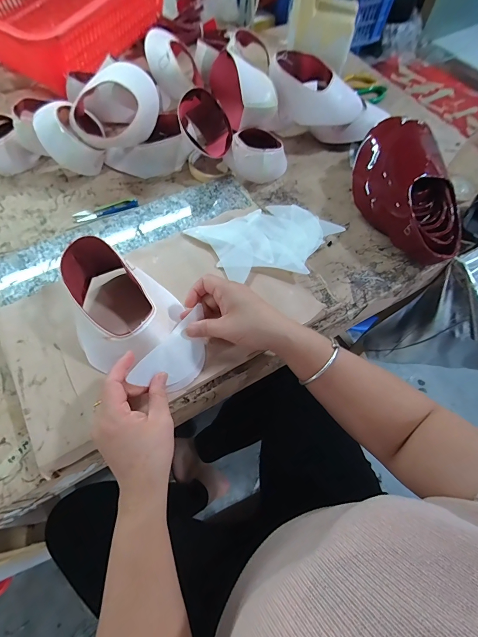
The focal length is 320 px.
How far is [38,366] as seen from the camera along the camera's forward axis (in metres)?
0.374

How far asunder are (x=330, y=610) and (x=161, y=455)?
175 mm

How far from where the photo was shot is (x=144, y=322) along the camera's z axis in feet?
1.167

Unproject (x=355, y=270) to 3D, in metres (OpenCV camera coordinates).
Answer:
(0.177, -0.072, 0.481)

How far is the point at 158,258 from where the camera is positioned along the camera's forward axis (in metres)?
0.452

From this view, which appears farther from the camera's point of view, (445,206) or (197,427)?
(197,427)

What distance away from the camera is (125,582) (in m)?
0.276

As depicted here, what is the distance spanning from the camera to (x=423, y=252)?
45.6cm

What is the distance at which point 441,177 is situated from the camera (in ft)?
1.529

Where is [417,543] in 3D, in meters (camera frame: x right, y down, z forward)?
(0.129, 0.163, 0.231)

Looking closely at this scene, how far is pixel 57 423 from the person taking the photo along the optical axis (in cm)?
34.6

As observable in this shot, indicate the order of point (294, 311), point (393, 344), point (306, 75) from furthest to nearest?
point (393, 344) → point (306, 75) → point (294, 311)

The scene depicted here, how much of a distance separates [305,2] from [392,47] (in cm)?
208.0

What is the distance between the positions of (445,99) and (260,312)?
232.5 centimetres

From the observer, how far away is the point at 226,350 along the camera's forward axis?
0.395 metres

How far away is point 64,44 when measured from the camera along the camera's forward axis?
54.7 cm

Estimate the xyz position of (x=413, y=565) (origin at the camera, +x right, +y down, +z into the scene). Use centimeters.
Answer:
(12.0, 17.0, 21.9)

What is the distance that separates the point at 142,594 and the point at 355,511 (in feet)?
0.652

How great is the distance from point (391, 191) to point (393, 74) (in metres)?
2.245

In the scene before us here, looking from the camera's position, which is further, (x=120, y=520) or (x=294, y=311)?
(x=294, y=311)

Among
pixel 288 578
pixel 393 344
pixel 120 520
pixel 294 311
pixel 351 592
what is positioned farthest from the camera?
pixel 393 344

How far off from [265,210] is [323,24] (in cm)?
41.5

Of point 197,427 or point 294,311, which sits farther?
point 197,427
